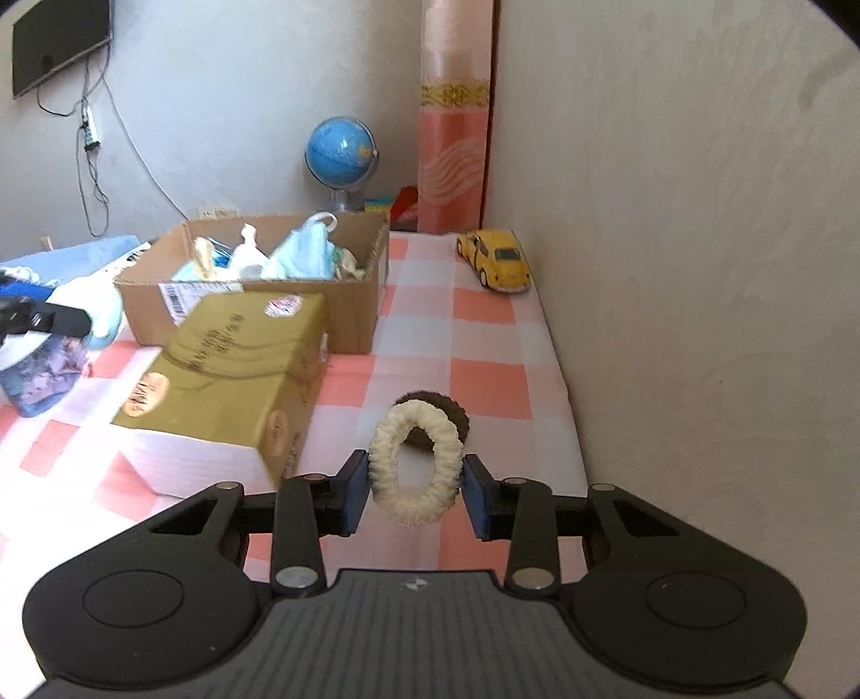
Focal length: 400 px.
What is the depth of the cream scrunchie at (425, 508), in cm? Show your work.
Physical size ≈ 4.6 cm
Opposite edges: (416, 400), (416, 526)
Apparent size = 526 − 400 = 126 px
Depth = focal length × physical size / apparent size = 400 × 4.6 / 126 = 14.6 cm
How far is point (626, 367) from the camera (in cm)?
19.6
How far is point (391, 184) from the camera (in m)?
1.20
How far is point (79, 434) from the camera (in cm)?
22.5
